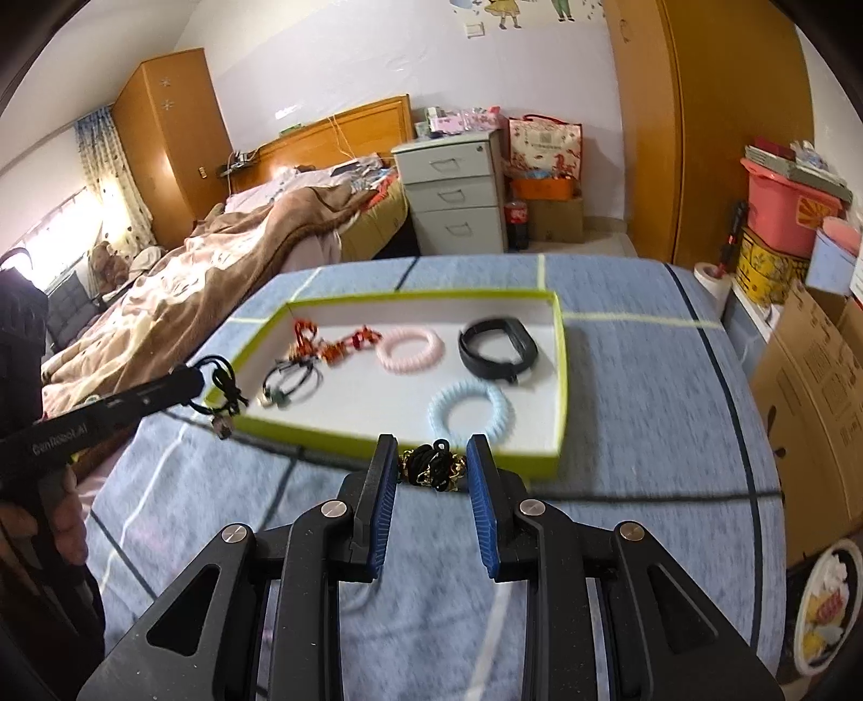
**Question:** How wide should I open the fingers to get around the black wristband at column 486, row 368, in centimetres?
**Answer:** 5.3

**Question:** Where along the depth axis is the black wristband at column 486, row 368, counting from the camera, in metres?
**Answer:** 0.226

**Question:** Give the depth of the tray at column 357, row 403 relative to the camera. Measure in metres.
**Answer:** 0.246

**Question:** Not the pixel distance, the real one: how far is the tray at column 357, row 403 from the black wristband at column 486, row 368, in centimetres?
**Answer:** 9.9

